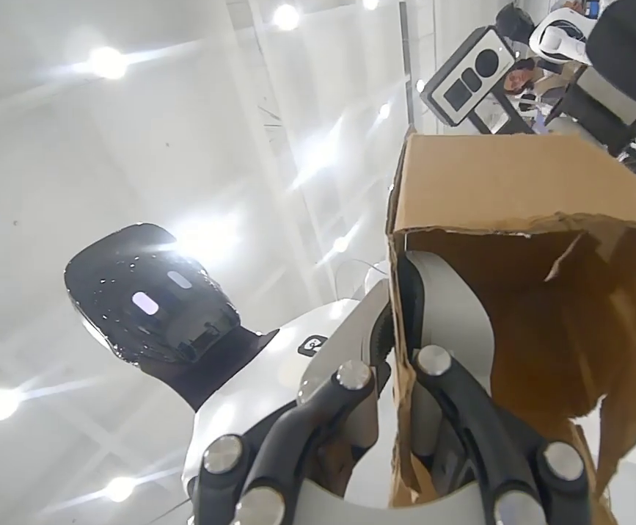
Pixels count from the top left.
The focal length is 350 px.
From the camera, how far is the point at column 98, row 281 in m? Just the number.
0.50
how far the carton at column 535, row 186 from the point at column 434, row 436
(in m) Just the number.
0.08
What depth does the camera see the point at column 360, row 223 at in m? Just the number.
5.20
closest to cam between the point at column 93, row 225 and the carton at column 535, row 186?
carton at column 535, row 186
